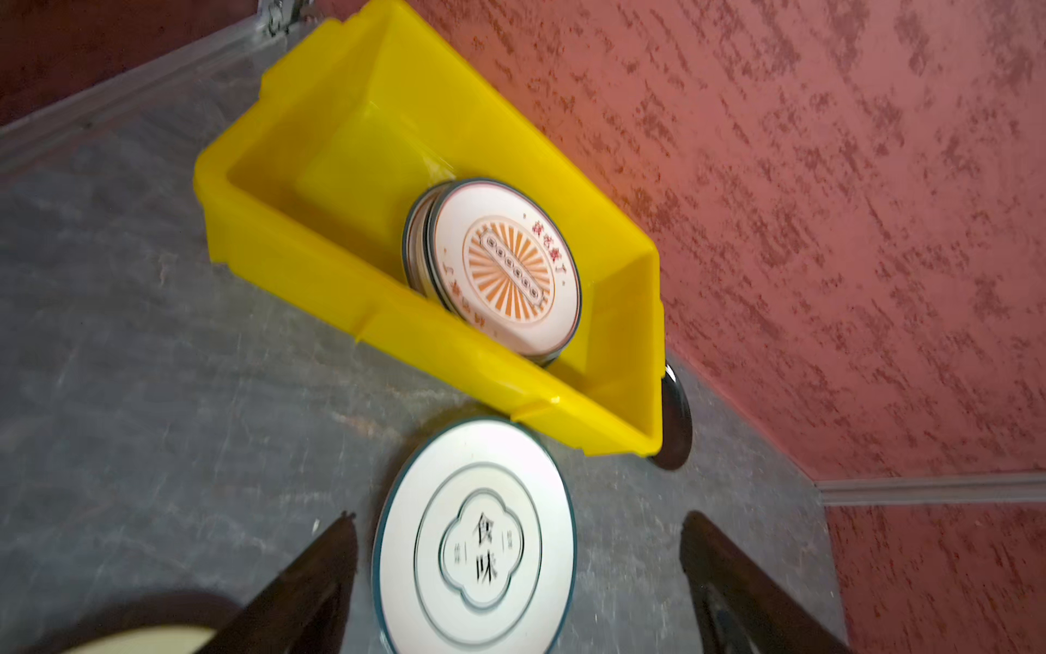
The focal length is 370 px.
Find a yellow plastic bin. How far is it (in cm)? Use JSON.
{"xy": [376, 116], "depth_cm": 36.9}
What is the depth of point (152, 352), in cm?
21.8
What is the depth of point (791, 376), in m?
0.59
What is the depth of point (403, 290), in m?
0.22
